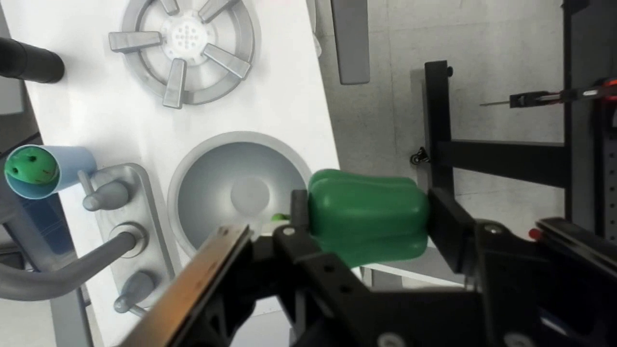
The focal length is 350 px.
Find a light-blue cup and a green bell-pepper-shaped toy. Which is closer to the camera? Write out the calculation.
Light-blue cup: at (77, 166), depth ~ 33.6 cm
Green bell-pepper-shaped toy: at (369, 217), depth ~ 14.2 cm
Compare the depths: 14.2 < 33.6
Closer to the camera: green bell-pepper-shaped toy
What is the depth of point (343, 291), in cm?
8.7
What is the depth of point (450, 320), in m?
0.086
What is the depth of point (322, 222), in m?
0.141
